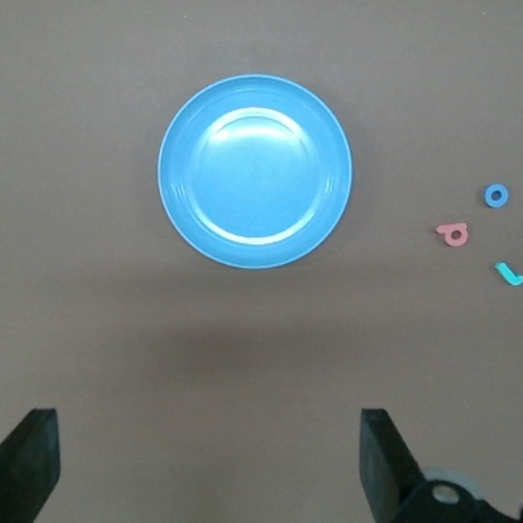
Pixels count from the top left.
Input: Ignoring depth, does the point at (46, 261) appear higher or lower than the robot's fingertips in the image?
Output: Higher.
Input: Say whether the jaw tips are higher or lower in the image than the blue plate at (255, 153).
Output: Lower.
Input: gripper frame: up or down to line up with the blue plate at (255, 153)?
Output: up
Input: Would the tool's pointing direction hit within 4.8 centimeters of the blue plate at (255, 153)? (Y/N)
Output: N.
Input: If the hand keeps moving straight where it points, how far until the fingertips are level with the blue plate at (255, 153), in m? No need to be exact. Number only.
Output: 0.38
